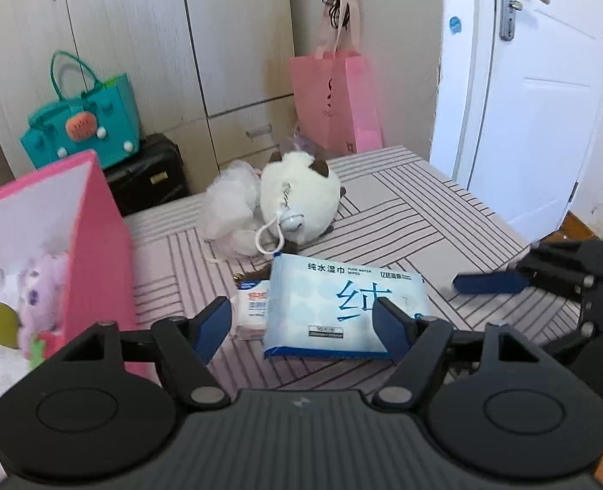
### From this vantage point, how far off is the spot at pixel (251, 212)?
It's roughly 27.4 cm from the lens.

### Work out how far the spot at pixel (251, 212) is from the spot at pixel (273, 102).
Estimated: 93.0 cm.

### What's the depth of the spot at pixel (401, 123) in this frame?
Its depth is about 66.4 cm.

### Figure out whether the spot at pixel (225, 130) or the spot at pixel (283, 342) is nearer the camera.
Pretty sure it's the spot at pixel (283, 342).

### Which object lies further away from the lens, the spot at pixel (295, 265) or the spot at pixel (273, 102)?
Farther: the spot at pixel (273, 102)

